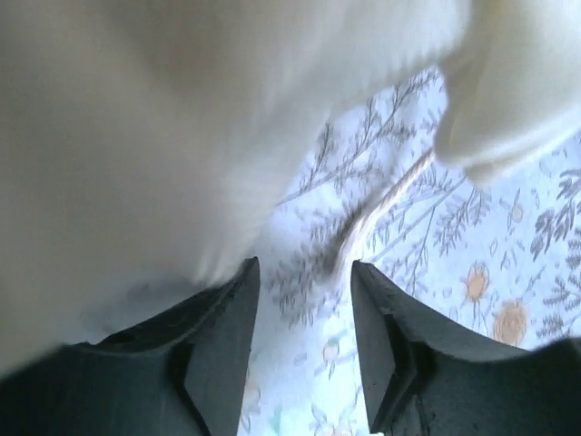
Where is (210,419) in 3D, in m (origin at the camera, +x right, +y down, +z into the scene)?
(-0.018, 0.044, 0.086)

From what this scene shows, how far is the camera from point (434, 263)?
0.624 feet

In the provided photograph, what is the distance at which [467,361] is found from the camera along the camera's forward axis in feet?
0.139

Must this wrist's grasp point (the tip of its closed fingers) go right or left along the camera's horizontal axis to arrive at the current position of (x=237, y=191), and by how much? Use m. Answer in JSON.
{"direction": "left", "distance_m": 0.025}

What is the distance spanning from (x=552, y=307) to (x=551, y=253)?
3.3cm

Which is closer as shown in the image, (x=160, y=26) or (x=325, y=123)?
(x=160, y=26)

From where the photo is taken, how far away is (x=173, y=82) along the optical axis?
0.457 ft

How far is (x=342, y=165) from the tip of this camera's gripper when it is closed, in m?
0.050

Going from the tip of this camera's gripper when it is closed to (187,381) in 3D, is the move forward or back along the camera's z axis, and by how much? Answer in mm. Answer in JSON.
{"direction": "back", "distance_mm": 79}

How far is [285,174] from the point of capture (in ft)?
0.519

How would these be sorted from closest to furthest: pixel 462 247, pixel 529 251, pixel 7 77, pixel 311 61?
pixel 7 77
pixel 311 61
pixel 462 247
pixel 529 251

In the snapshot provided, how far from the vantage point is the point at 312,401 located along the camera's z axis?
0.166 m

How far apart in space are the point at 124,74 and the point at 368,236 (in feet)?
0.376

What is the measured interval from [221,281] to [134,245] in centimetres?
4.0

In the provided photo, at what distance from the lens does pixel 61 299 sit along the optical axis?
13.0 cm

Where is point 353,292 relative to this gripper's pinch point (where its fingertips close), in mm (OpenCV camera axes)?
(19, 8, -4)

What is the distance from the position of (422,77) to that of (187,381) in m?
0.170

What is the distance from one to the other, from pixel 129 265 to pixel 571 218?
9.79 inches

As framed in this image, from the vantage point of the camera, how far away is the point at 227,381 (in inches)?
4.11

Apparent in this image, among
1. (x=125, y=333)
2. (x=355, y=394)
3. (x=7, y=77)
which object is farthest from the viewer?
(x=355, y=394)

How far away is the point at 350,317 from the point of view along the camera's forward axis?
173mm

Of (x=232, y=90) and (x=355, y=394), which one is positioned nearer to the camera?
(x=232, y=90)

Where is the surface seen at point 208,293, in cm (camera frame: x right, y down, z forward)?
(-2.2, 2.0, 10.6)

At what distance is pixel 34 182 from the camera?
0.126m

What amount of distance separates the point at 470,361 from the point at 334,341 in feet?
0.439

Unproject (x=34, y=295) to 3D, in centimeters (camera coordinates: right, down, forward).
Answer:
(-8.2, 2.5, 12.7)

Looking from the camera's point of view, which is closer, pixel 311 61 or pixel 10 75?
pixel 10 75
